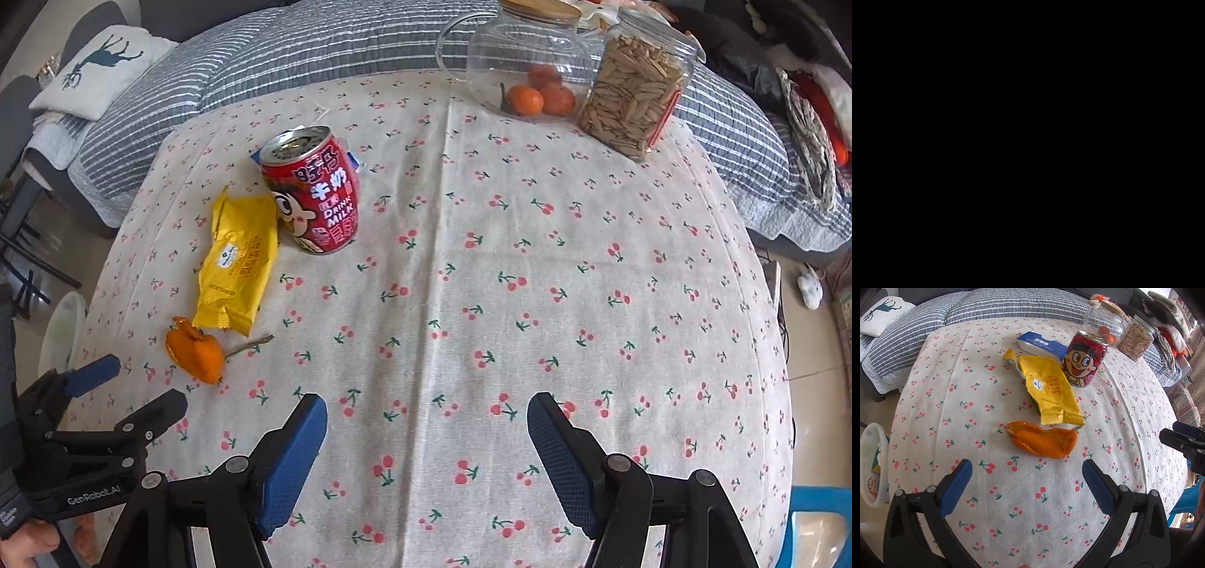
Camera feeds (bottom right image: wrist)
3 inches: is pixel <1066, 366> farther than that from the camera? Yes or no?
Yes.

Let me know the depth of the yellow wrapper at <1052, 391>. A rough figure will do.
7 inches.

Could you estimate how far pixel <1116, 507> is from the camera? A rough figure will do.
2 inches.

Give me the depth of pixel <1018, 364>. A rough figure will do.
7 inches.

